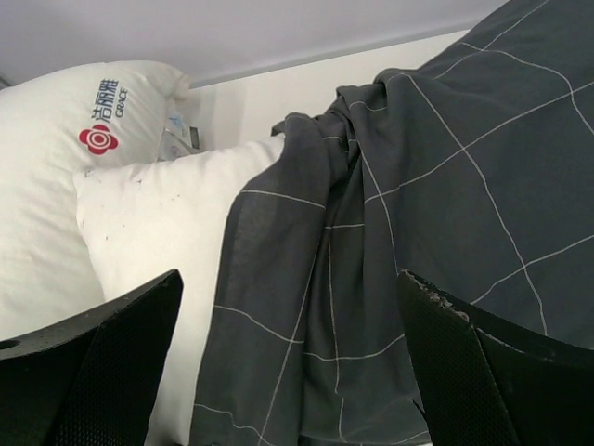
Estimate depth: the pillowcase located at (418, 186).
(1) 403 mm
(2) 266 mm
2
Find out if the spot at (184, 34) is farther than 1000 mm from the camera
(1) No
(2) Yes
1
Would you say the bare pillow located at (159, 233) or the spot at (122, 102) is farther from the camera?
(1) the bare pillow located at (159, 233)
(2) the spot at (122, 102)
2
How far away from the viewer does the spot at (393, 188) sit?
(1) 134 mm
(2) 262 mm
2
